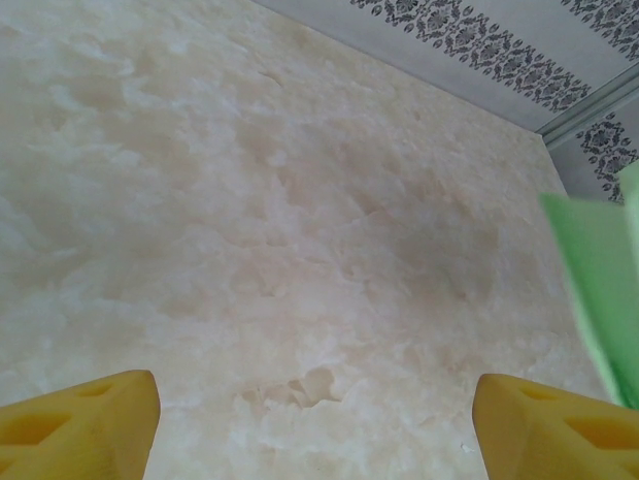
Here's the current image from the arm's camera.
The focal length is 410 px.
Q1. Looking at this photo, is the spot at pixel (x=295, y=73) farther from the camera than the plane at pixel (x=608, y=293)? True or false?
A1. True

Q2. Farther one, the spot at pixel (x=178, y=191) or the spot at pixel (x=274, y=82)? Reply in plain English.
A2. I think the spot at pixel (x=274, y=82).

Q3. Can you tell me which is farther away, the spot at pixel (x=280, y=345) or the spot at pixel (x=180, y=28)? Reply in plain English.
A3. That would be the spot at pixel (x=180, y=28).

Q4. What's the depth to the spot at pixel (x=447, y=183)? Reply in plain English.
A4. Maybe 52.6 cm.

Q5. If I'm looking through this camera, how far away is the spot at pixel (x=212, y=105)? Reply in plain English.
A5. Maybe 36.5 cm.

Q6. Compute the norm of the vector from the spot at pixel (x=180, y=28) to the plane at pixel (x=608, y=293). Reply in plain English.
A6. That's roughly 40.6 cm.

